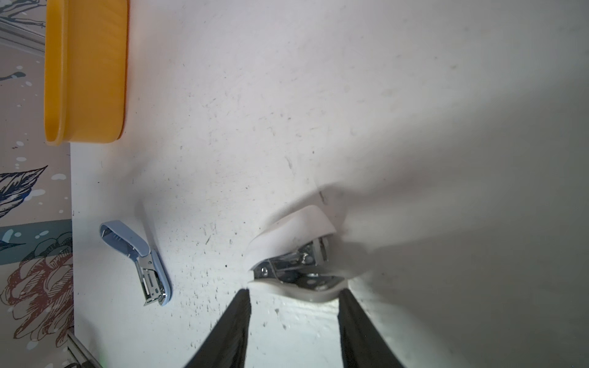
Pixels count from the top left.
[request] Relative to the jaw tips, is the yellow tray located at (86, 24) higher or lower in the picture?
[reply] The yellow tray located at (86, 24) is higher in the picture.
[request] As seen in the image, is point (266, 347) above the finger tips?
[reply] No.
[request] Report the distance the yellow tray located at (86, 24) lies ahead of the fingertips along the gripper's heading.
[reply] 256 mm in the pointing direction.
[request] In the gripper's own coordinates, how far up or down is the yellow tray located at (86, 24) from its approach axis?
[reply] Go 134 mm up.
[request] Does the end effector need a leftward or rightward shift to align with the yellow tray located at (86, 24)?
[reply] Looks like left.
